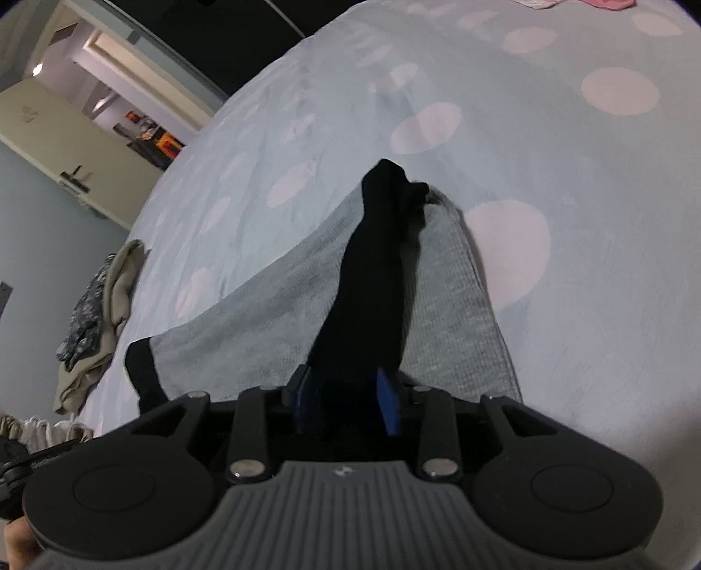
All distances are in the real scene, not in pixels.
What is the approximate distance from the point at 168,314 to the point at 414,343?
0.374m

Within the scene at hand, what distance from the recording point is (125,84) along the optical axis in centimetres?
226.9

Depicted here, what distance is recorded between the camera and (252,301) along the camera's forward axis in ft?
0.773

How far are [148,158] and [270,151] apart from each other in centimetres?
338.4

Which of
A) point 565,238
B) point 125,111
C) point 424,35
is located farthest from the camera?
point 125,111

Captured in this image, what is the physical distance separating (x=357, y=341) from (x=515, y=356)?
0.075m

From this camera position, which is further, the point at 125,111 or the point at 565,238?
the point at 125,111

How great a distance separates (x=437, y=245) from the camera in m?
0.178

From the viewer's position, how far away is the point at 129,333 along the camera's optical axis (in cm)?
49.2

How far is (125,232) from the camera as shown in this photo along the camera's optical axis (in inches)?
74.35

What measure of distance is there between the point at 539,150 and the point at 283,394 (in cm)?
20.9

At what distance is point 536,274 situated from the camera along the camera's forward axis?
146mm

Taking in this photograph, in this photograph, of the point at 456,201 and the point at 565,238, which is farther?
the point at 456,201

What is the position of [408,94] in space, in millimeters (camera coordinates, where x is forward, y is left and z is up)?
(302, -68, 217)

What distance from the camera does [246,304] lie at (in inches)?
9.32

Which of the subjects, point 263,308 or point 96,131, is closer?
point 263,308

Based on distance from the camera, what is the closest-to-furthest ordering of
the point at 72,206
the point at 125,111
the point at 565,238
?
the point at 565,238
the point at 72,206
the point at 125,111

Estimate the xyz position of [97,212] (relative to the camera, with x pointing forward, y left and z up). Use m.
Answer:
(1.714, 1.693, 0.563)

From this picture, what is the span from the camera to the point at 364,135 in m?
0.308

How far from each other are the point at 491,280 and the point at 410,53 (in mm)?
387

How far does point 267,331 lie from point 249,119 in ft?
2.199

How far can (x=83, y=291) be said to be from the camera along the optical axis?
1.498 meters

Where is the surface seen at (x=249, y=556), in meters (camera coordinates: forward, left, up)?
(0.033, 0.013, -0.036)
